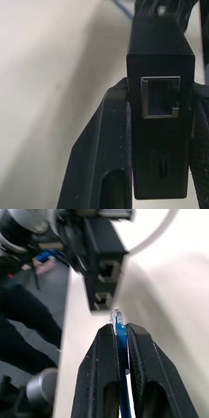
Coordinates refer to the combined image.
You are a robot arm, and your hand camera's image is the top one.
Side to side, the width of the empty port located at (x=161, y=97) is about 1 cm.
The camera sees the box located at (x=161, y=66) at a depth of 8 cm.
